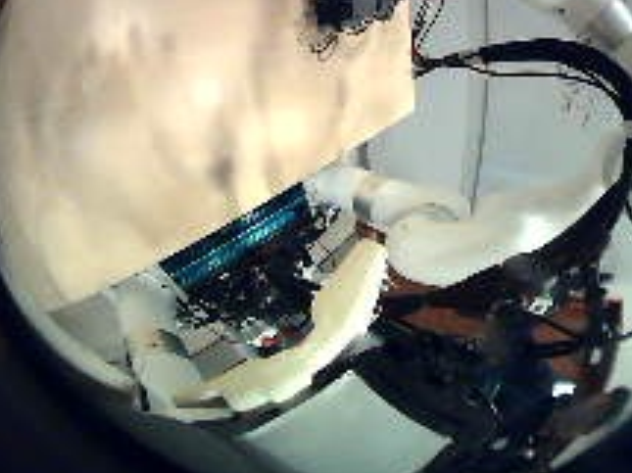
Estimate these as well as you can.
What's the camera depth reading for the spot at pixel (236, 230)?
approx. 18.5in
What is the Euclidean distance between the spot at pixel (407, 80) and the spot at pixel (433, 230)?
approx. 19.1in
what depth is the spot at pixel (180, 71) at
approx. 8.2in
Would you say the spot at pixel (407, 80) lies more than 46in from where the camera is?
nope
